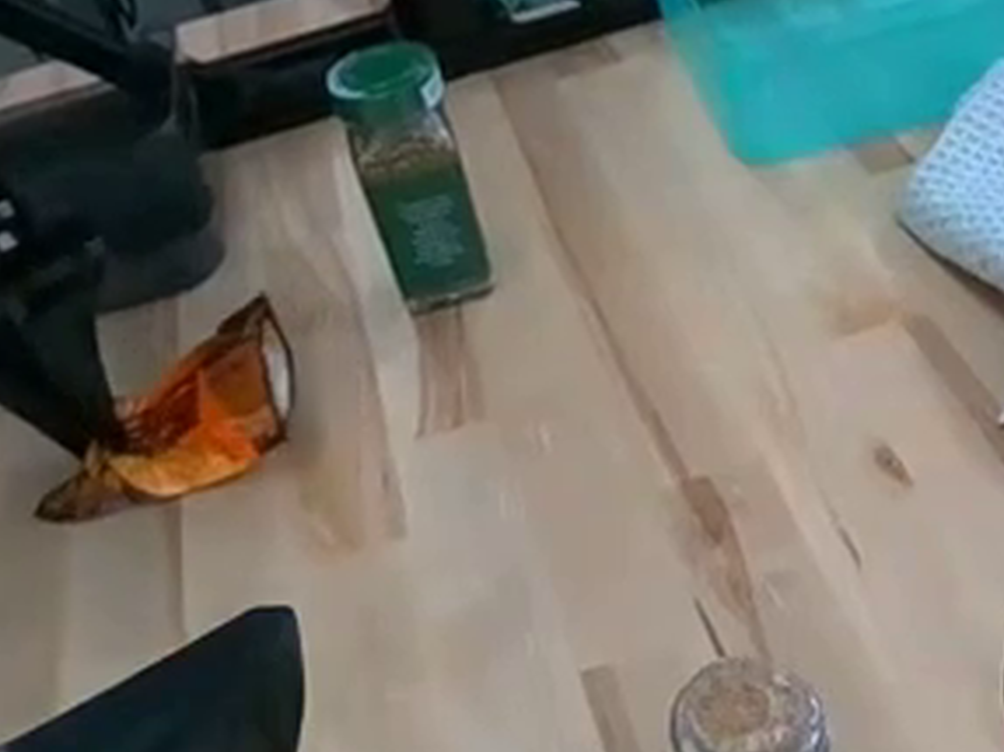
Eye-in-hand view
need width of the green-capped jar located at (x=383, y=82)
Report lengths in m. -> 0.040 meters
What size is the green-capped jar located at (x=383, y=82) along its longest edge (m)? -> 0.110 meters
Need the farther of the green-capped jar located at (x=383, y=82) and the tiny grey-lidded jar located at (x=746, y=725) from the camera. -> The green-capped jar
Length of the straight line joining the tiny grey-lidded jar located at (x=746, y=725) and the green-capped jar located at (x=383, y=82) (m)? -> 0.296 meters
